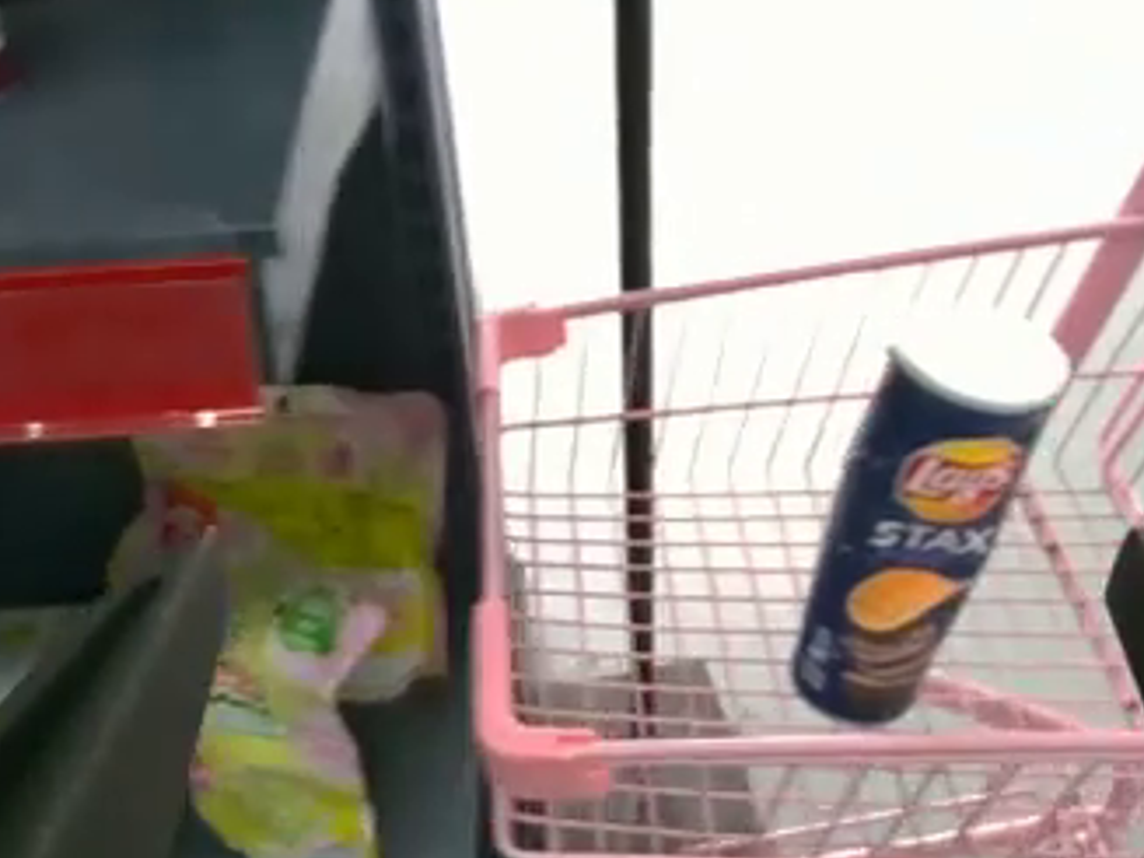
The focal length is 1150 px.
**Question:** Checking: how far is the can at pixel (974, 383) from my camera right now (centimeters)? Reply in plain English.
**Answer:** The can at pixel (974, 383) appears at a camera distance of 43.6 cm.

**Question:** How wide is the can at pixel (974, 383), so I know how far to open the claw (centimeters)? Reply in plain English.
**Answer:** The can at pixel (974, 383) is roughly 7.1 cm across.

